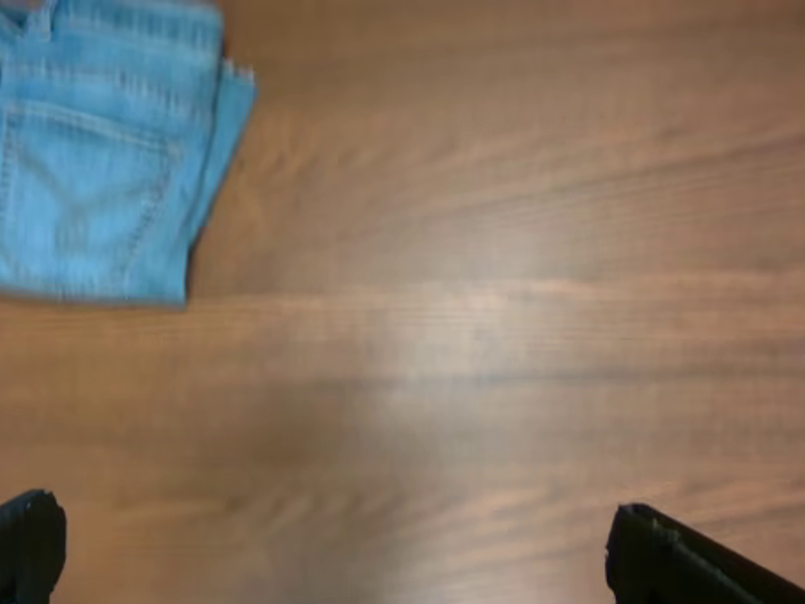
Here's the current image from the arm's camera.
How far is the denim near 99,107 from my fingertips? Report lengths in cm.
43.8 cm
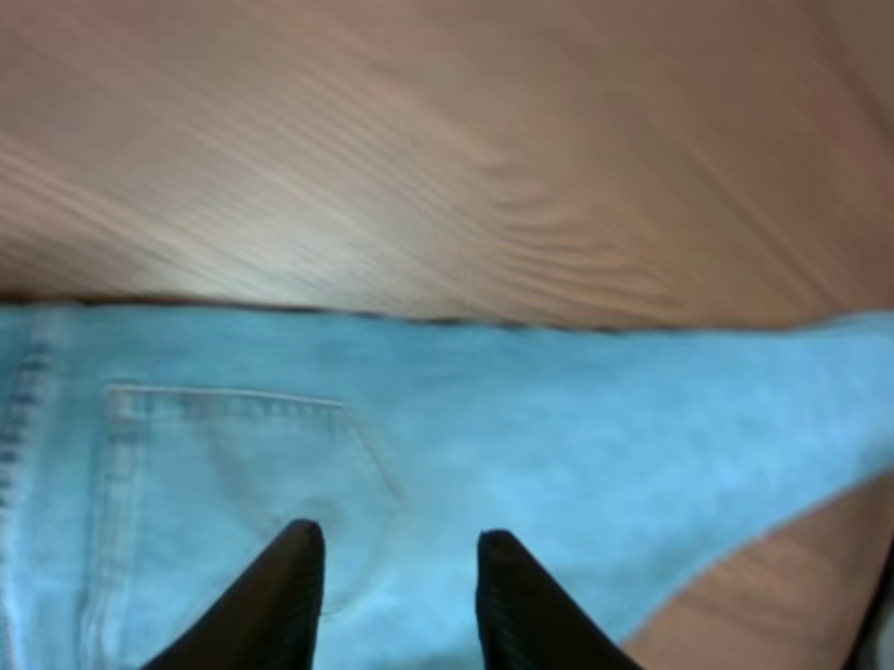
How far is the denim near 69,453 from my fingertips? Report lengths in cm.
21.5 cm
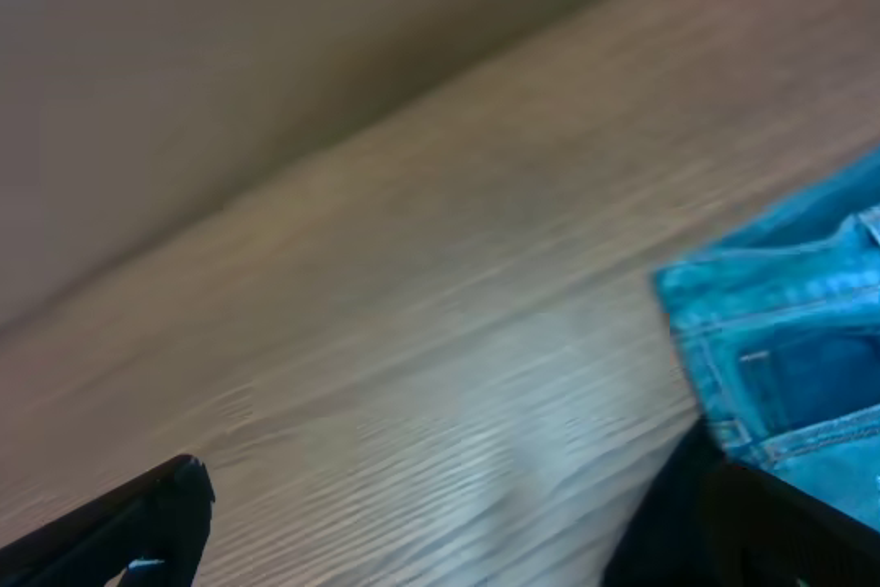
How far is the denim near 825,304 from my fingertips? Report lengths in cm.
24.6 cm
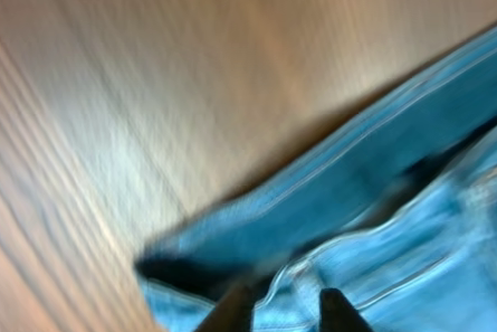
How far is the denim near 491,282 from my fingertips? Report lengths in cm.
18.3 cm
